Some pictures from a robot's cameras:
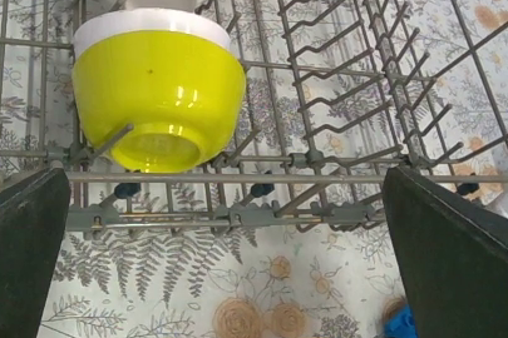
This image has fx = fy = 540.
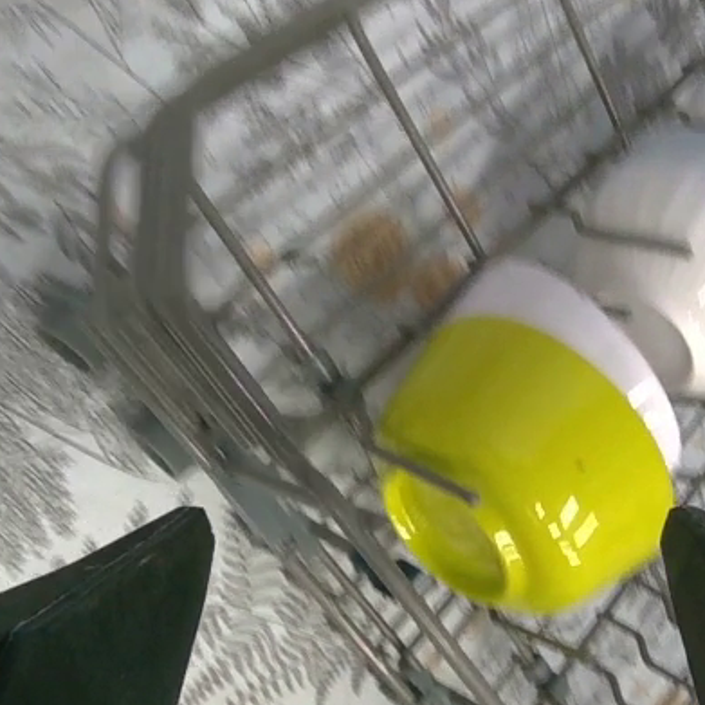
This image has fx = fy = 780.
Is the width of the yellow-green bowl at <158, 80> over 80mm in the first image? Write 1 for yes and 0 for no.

1

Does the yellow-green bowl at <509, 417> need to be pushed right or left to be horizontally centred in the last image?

Left

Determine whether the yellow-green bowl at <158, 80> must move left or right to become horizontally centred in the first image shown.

Right

